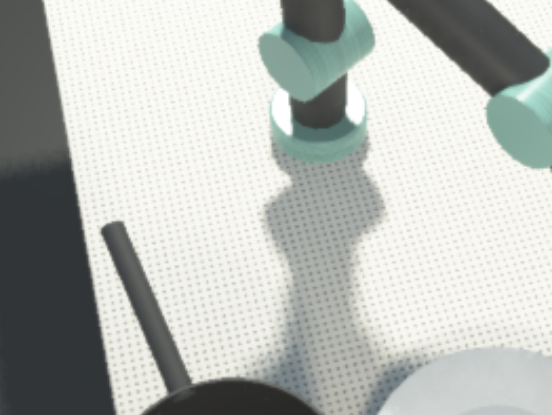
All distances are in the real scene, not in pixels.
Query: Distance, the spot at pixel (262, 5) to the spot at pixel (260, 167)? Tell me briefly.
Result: approx 23.6 cm
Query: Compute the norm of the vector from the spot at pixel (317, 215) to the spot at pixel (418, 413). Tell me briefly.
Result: Roughly 25.1 cm in a straight line.
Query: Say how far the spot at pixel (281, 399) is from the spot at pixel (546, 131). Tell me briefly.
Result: About 32.3 cm apart.
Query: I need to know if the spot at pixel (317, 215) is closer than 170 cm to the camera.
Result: yes
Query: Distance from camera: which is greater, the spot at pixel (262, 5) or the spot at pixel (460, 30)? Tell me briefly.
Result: The spot at pixel (262, 5) lies farther out.
